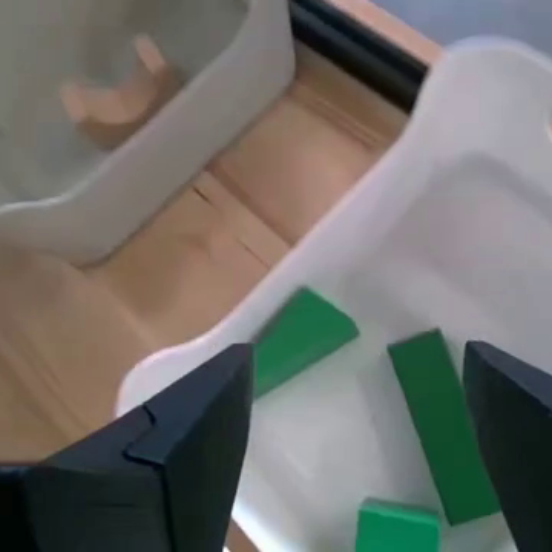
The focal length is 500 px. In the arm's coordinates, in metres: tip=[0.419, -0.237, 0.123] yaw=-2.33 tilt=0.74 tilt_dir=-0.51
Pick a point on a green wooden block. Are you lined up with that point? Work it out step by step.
Green wooden block: at (396, 526)
Spot straight below the gripper: (399, 412)
Offset right in the image ≈ -0.002 m
Offset up in the image ≈ -0.043 m
Image right, in the arm's axes = (cos(yaw), sin(yaw)) = (cos(-2.33), sin(-2.33)) = (-0.688, -0.725)
Image up, in the arm's axes = (-sin(yaw), cos(yaw)) = (0.725, -0.688)
Move = offset right · image right + offset up · image up = -0.002 · (-0.688, -0.725) + (-0.043) · (0.725, -0.688) = (-0.030, 0.031) m
Goal = tip + move = (0.419, -0.237) + (-0.030, 0.031) = (0.389, -0.206) m
Distance to move = √((-0.030)² + 0.031²) = 0.043 m
Lined up (within 0.02 m)? 0.043 ≥ 0.02, so no
